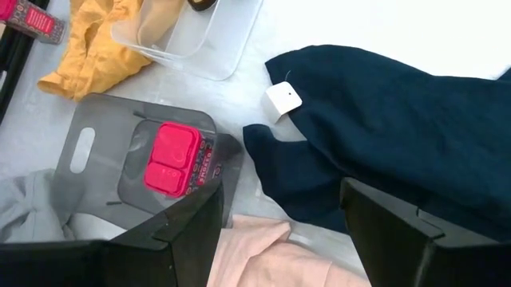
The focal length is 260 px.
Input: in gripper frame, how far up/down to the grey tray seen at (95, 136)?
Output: The TCP, moving up or down in gripper coordinates to center on the grey tray seen at (95, 136), needs to go 0.050 metres down.
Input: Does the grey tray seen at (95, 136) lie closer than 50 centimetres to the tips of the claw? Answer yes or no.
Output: yes
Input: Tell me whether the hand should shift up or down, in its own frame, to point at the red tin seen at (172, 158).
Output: In the end effector's frame, the vertical direction toward the red tin seen at (172, 158) is down.
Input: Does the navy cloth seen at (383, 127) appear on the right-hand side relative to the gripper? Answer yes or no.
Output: yes
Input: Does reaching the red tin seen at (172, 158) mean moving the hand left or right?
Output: Confirmed: left.
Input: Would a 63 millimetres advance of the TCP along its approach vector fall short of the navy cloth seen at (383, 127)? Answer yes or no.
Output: yes
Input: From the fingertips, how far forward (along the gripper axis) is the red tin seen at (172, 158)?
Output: The red tin seen at (172, 158) is 0.124 metres ahead.
